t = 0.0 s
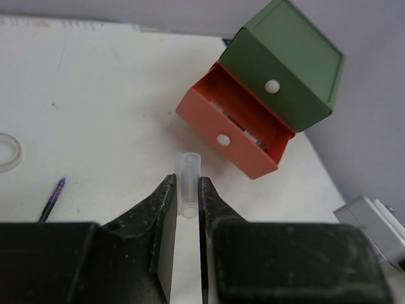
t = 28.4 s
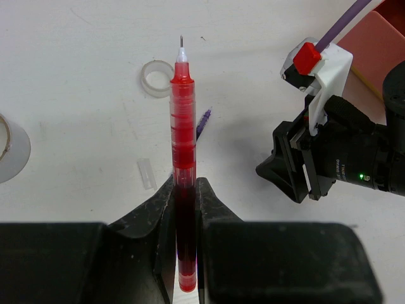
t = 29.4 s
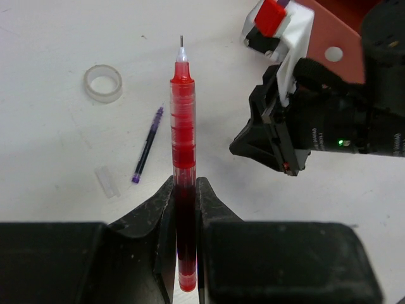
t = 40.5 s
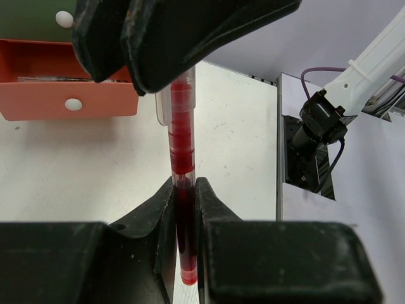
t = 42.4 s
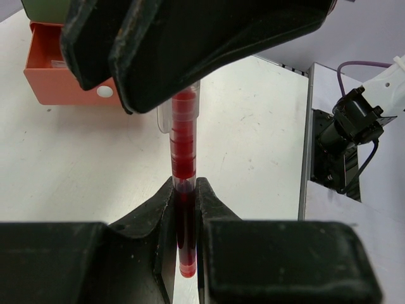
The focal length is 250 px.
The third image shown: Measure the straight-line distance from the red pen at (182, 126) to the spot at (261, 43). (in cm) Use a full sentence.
The red pen at (182, 126) and the spot at (261, 43) sit about 13.0 centimetres from each other.
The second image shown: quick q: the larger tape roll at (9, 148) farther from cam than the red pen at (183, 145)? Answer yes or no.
Yes
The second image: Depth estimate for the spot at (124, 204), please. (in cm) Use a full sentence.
The z-distance from the camera to the spot at (124, 204) is 31.8 centimetres.
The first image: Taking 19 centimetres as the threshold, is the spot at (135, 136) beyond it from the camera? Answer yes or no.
Yes
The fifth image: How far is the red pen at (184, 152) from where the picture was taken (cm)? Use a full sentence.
The distance between the camera and the red pen at (184, 152) comes out to 9.6 centimetres.
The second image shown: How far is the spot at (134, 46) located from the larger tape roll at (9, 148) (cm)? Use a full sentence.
The estimated distance from the larger tape roll at (9, 148) to the spot at (134, 46) is 21.9 centimetres.
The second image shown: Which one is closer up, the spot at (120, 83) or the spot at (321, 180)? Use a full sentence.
Comparing how far the spot at (120, 83) and the spot at (321, 180) are from the camera, the nearer is the spot at (321, 180).
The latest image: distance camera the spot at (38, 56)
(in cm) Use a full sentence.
In camera coordinates, the spot at (38, 56) has a depth of 35.0 centimetres.
